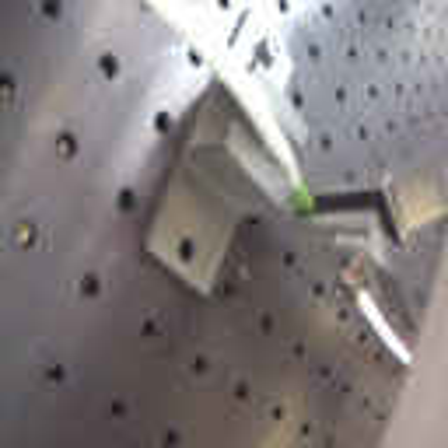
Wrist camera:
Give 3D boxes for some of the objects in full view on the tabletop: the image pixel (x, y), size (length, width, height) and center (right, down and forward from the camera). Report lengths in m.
- metal angle bracket: [222, 176], [0.051, 0.030, 0.029], [0.000, -0.008, 0.127] m

